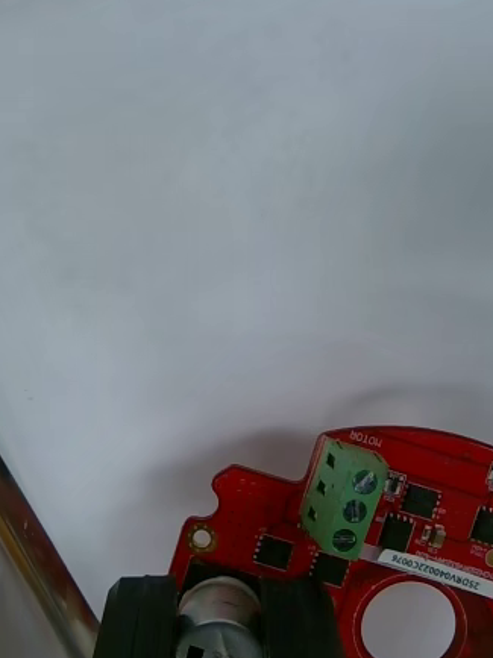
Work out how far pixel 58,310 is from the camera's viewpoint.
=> 119 millimetres
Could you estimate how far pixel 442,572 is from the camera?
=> 112 millimetres
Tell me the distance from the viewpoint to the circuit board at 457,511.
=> 111 millimetres
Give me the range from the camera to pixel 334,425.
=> 134 millimetres
